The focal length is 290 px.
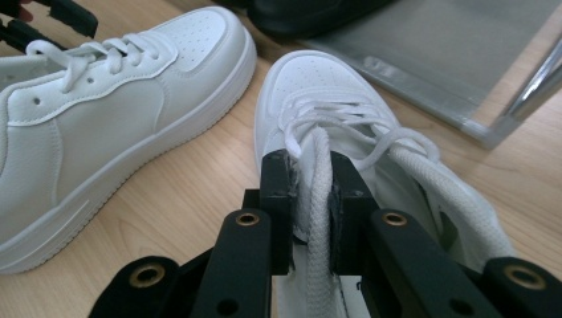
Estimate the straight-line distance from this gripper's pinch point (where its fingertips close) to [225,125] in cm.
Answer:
16.3

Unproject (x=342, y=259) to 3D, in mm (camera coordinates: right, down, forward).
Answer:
(17, 28, 80)

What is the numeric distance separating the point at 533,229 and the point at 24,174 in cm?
32.2

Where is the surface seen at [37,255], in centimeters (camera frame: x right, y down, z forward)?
(-17.3, 6.9, 20.4)

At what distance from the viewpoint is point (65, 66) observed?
182mm

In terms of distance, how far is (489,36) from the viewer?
10.79 inches

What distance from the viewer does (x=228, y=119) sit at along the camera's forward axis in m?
0.263

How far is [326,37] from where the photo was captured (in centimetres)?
29.4

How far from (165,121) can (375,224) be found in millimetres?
196

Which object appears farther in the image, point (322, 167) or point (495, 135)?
point (495, 135)

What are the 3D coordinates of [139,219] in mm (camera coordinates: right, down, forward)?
(-109, 47, 223)

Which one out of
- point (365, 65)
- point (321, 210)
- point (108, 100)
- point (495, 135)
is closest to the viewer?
point (321, 210)

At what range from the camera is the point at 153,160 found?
24.9 cm

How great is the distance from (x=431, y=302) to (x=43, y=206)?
0.229m

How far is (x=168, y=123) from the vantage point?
8.96 inches

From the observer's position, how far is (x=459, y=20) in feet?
0.949

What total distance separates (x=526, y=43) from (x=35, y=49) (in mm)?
400

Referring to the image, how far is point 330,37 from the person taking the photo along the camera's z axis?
294mm

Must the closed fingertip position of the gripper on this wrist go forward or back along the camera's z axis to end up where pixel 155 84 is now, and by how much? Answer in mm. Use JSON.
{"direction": "forward", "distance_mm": 95}

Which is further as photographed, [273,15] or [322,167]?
[273,15]

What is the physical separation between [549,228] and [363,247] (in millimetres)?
191

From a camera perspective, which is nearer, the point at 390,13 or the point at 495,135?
the point at 495,135

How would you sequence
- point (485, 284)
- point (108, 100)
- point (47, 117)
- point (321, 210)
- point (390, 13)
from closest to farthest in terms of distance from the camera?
point (485, 284) < point (321, 210) < point (47, 117) < point (108, 100) < point (390, 13)

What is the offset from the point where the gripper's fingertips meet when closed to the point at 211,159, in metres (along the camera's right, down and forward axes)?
(-0.067, -0.006, 0.131)

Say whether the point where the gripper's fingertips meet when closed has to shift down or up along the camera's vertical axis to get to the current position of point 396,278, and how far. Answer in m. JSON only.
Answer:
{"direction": "down", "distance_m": 0.017}

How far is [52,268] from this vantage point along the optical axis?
21.2cm

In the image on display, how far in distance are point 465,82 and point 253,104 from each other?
0.616 feet
